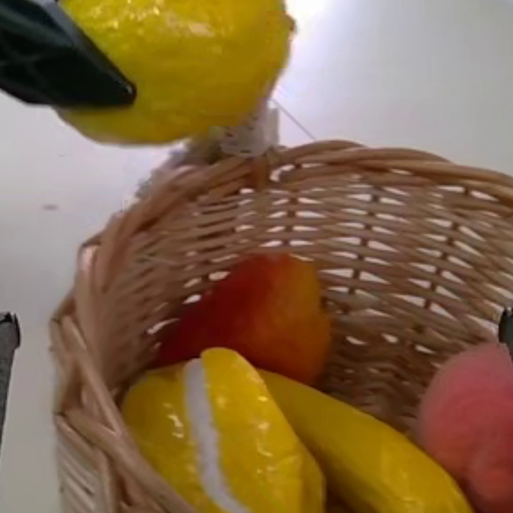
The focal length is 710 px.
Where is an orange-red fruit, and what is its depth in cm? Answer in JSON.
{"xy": [254, 317], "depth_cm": 26.4}
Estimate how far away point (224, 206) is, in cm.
25.7
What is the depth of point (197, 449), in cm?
20.7
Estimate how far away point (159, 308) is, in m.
0.255
